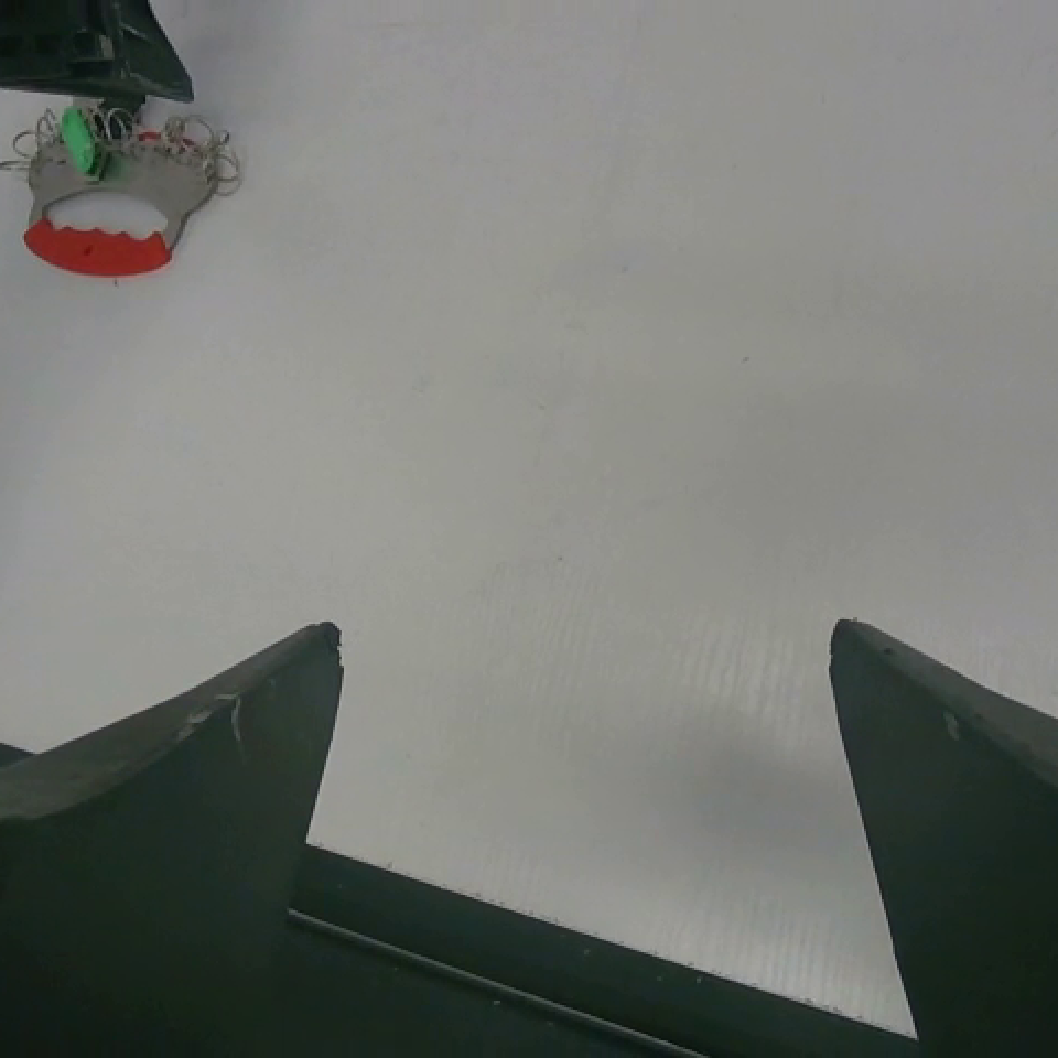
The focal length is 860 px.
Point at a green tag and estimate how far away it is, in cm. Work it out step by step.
Pixel: (76, 133)
Edge pixels: (66, 108), (92, 172)
Apparent size = sqrt((92 - 66)^2 + (172 - 108)^2) = 69 px
Actual size ≈ 4.1 cm
Depth = focal length * actual size / apparent size = 860 * 4.1 / 69 = 51.1 cm
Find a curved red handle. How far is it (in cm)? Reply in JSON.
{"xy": [111, 254], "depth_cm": 51.3}
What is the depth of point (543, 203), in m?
0.436
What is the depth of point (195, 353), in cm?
48.0
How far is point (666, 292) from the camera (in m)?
0.407
